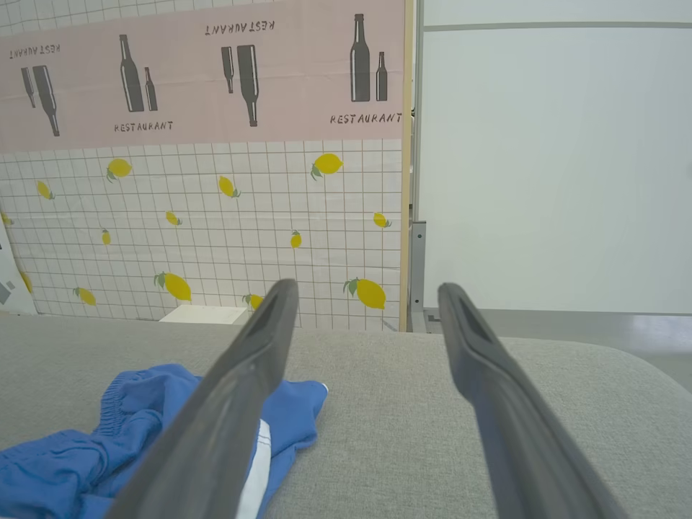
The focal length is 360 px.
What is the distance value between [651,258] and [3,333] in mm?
1479

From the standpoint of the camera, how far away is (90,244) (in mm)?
1092

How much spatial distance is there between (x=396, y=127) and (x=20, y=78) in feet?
3.375

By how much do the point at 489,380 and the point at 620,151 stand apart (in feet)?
3.793

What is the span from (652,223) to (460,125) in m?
0.614

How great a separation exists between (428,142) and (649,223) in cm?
66.6

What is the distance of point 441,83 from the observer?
0.951m

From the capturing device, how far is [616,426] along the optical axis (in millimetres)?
309

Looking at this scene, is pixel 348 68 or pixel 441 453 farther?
pixel 348 68

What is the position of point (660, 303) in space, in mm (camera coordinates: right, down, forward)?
(951, 134, 1037)

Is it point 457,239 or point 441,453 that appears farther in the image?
point 457,239

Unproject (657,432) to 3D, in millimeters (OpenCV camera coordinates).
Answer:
(274, 153, 300)

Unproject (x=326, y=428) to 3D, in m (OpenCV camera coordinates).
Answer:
(-0.017, 0.150, 0.320)

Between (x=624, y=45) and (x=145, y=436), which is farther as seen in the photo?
(x=624, y=45)

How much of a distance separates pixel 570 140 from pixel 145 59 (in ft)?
3.688

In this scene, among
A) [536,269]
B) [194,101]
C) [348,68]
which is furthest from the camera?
[536,269]

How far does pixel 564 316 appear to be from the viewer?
1.126 m

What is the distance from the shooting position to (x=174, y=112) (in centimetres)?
92.0

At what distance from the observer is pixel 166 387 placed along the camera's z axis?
0.293m

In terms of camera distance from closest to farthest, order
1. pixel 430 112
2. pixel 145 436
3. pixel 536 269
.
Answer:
pixel 145 436 → pixel 430 112 → pixel 536 269

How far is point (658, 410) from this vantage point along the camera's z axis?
32.8 cm

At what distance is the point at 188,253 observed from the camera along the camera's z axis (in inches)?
41.23

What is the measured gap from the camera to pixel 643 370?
1.324 feet
